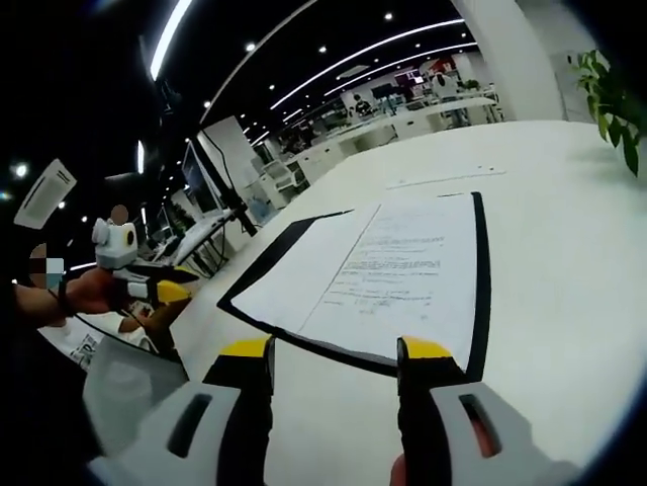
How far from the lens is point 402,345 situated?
9.0 cm

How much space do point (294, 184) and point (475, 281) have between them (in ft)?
10.74

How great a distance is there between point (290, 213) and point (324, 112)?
5.43 meters

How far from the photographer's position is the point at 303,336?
0.23 metres

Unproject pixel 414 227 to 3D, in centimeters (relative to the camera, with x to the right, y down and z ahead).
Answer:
(12.5, -3.1, 30.2)

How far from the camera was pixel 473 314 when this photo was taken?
0.15 m

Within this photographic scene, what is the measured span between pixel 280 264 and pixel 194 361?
263 mm

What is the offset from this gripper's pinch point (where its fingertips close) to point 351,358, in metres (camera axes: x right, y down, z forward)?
(0.016, 0.049, 0.067)

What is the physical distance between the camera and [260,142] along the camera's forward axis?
4799mm

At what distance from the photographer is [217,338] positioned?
31.7cm

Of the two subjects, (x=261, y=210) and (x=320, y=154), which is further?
(x=261, y=210)

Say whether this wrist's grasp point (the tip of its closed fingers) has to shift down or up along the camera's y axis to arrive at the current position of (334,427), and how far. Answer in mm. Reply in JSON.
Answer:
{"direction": "down", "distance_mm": 93}

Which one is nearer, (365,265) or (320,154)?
(365,265)

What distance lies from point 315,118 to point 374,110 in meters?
1.58

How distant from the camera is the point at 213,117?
366.0 cm

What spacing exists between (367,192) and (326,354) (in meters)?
0.43

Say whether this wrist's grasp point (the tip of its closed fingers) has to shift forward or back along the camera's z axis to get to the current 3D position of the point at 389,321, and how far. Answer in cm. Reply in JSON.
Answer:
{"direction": "forward", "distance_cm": 7.1}

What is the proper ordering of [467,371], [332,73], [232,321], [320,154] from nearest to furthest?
1. [467,371]
2. [232,321]
3. [320,154]
4. [332,73]

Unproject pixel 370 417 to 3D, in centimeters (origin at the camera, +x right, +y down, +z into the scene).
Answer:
(3.2, 14.0, 13.3)

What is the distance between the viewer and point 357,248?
0.33 meters

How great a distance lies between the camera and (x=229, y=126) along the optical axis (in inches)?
156.69

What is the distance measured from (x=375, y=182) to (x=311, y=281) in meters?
0.38

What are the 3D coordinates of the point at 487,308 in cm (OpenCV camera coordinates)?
(14.8, 5.7, 15.8)

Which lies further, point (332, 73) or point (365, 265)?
point (332, 73)

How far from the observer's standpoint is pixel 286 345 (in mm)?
245

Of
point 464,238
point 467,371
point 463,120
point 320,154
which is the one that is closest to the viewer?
point 467,371

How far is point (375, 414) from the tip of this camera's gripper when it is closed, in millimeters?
82
